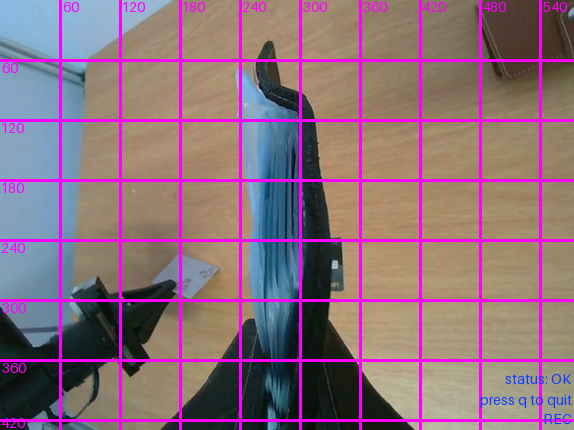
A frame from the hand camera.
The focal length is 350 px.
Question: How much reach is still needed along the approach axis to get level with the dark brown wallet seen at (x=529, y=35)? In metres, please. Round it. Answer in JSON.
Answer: {"result_m": 0.23}

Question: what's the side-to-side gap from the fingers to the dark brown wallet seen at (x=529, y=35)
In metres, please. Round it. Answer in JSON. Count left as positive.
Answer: {"left_m": -0.18}

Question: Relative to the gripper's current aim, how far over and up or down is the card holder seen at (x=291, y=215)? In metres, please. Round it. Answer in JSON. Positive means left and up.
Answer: {"left_m": 0.00, "up_m": 0.04}

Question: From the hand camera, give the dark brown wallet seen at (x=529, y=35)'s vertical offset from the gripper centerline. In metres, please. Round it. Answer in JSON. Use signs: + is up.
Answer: {"up_m": 0.08}

